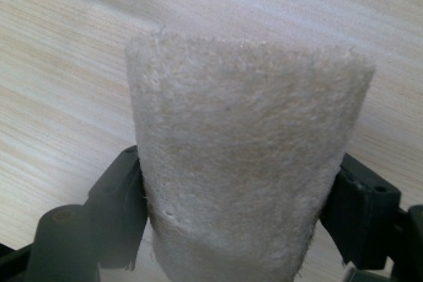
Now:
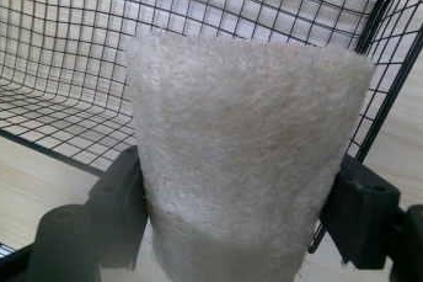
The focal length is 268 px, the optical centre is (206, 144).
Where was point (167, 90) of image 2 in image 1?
moved
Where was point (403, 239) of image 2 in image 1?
on the gripper
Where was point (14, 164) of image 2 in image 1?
out of view
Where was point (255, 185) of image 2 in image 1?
moved
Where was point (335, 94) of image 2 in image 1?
on the gripper
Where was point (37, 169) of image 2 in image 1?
out of view
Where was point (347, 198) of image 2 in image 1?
on the gripper
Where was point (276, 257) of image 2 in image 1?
on the gripper
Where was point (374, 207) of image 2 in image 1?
on the gripper
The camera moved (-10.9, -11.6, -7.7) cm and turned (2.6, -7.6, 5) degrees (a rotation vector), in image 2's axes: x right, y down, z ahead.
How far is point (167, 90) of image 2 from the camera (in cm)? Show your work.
Match in image 1: it moved, so can't triangulate
Depth by eye ≈ 5.3 cm
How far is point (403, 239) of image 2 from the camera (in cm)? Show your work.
Match in image 1: it moves with the camera, so can't triangulate
Depth by eye ≈ 6.5 cm
